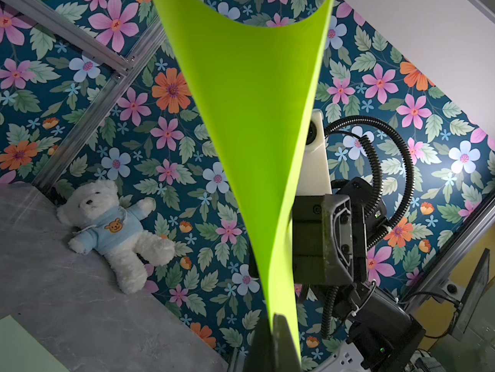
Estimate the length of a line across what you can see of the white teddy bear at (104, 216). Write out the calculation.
True size ≈ 28.8 cm
Opposite edges: (76, 189), (156, 266)
Size in pixels = √((156 - 76)² + (266 - 189)²) = 111 px
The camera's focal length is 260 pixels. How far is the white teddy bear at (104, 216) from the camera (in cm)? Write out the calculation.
Depth = focal length · true size / size in pixels = 260 · 28.8 / 111 = 67.5 cm
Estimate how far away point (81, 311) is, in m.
0.543
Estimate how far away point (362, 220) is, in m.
0.232
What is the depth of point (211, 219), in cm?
78.0
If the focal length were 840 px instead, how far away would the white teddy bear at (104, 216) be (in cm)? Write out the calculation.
Depth = focal length · true size / size in pixels = 840 · 28.8 / 111 = 217.9 cm
